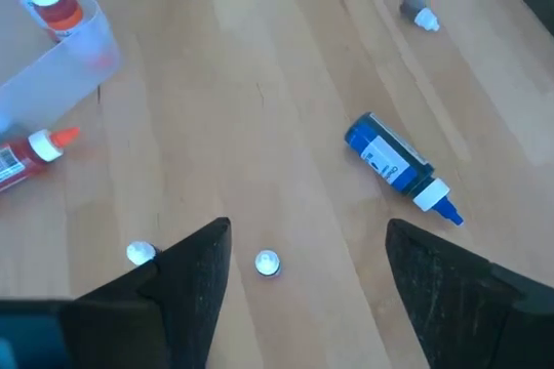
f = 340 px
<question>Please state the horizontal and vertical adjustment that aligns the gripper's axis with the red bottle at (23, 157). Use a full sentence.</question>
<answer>The sideways and vertical offset from the gripper's axis to the red bottle at (23, 157) is 23.8cm left and 2.6cm down.</answer>
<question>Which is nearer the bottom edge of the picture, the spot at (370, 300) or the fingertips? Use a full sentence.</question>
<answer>The spot at (370, 300) is nearer the bottom of the picture than the fingertips.</answer>
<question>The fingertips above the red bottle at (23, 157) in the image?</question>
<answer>No.</answer>
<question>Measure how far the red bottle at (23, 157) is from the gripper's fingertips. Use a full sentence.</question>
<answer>The separation between the fingertips and the red bottle at (23, 157) measures 30.6cm.</answer>
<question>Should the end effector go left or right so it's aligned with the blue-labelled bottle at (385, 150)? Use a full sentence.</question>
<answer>Relative to the gripper, the blue-labelled bottle at (385, 150) is on the right.</answer>
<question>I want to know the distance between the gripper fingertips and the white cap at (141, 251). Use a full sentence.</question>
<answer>The gap between the jaw tips and the white cap at (141, 251) is about 18.7cm.</answer>
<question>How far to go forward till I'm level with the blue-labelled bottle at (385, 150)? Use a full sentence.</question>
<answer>For the fingertips to be even with the blue-labelled bottle at (385, 150), the arm must advance 17.6cm.</answer>
